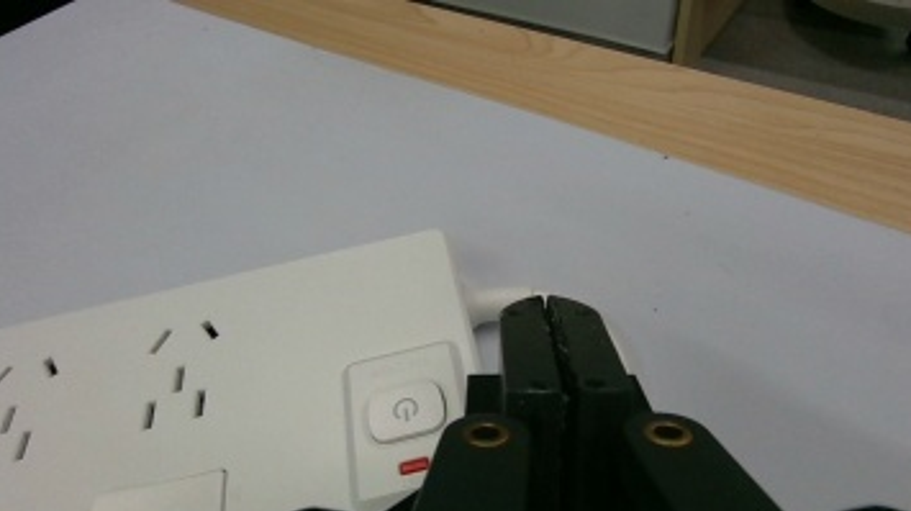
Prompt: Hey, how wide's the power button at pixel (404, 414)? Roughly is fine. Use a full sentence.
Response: Edge to edge, the power button at pixel (404, 414) spans 2cm.

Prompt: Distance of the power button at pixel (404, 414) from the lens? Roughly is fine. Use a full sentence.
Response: The camera sees the power button at pixel (404, 414) at a depth of 13cm.

